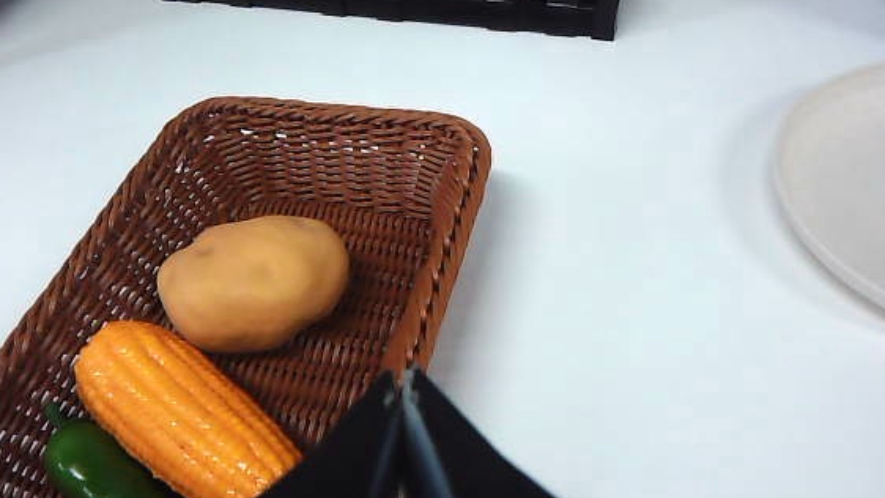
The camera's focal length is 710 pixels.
**Question:** Hit the tan potato from its left side, as seen in the image: would it move toward the picture's middle?
**Answer:** yes

**Question:** If the left half of the photo were blacked out, could you still see the tan potato?
**Answer:** no

